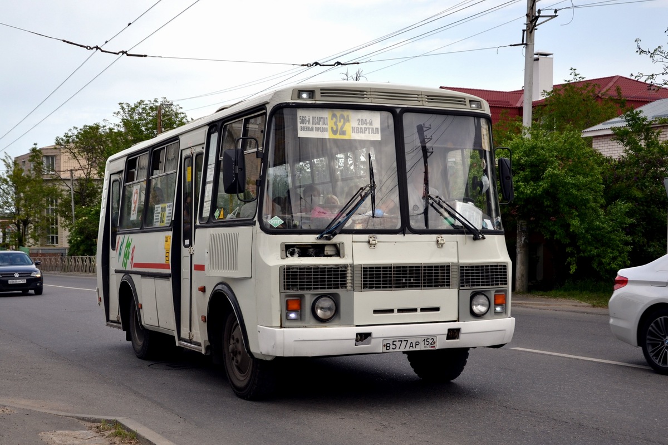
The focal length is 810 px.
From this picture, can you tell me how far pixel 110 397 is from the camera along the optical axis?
822 cm

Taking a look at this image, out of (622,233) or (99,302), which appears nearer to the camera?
(99,302)

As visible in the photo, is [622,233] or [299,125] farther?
[622,233]

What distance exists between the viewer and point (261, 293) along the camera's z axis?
7.01m

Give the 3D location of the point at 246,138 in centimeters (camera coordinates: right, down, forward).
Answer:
(-77, -74, 711)

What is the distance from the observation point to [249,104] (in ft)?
25.2

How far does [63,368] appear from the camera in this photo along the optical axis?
1026 centimetres

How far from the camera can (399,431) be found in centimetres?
643

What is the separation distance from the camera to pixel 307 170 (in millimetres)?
7129

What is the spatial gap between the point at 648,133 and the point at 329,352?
17756 millimetres

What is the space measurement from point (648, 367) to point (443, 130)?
4113mm

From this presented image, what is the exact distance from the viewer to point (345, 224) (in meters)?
7.10

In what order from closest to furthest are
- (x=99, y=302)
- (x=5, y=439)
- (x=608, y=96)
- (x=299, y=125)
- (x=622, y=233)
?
(x=5, y=439) → (x=299, y=125) → (x=99, y=302) → (x=622, y=233) → (x=608, y=96)

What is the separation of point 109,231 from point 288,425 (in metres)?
6.48

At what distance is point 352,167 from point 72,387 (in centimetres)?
411

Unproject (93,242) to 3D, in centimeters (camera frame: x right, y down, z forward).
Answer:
(-1844, 154, 6184)

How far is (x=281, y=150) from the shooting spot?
7.20 meters

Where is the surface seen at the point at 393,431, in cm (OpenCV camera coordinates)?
(48, 167, 641)

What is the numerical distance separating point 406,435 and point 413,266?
1604mm

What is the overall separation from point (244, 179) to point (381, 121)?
139cm

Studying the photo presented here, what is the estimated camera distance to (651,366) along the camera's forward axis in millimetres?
9328

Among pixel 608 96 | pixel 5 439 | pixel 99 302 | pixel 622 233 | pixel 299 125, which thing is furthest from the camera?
pixel 608 96

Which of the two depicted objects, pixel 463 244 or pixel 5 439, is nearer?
pixel 5 439
